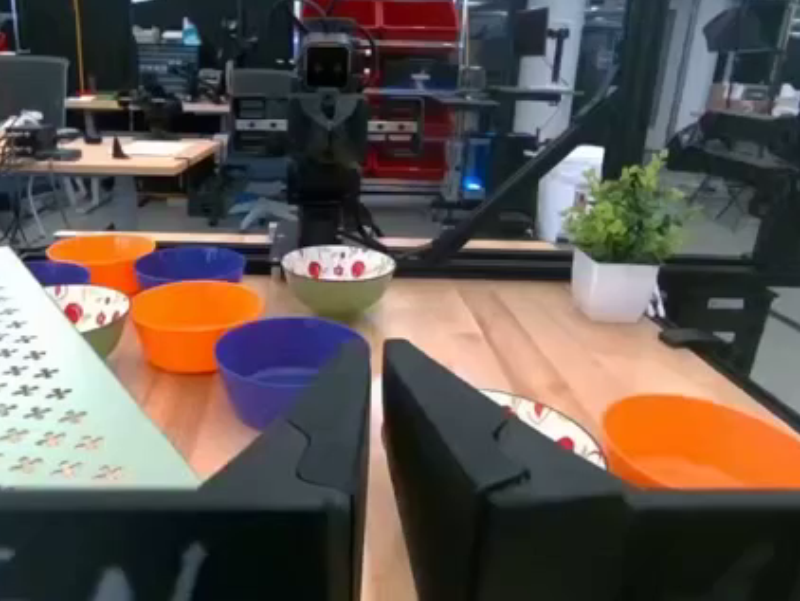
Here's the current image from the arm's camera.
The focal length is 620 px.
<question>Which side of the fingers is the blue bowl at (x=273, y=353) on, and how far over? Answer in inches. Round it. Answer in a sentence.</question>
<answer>The side offset from the fingertips to the blue bowl at (x=273, y=353) works out to 2 in to the left.</answer>
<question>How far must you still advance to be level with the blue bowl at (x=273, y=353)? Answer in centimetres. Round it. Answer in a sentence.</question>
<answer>Only counting the approach direction, the blue bowl at (x=273, y=353) is forward of the fingertip plane by 37 cm.</answer>
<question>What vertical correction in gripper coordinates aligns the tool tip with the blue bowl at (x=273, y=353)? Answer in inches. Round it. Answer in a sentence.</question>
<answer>The gripper's vertical error to the blue bowl at (x=273, y=353), expressed in its own frame, is 7 in down.</answer>
